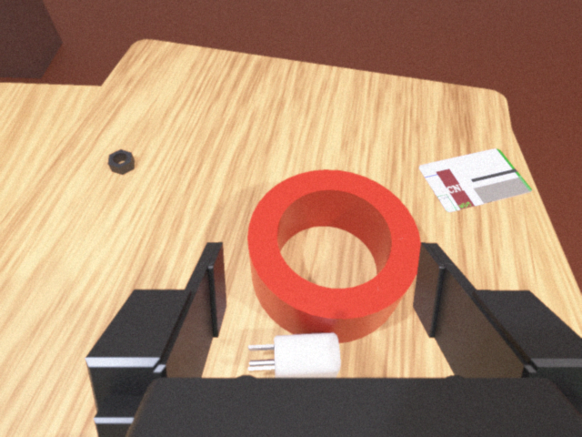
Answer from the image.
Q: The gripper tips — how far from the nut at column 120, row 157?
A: approx. 11.3 in
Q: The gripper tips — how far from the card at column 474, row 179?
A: approx. 11.1 in
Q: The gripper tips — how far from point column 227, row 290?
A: approx. 6.9 in
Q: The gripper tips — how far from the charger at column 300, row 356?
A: approx. 4.6 in
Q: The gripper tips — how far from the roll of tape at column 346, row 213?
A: approx. 7.1 in
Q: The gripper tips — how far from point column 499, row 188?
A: approx. 11.3 in
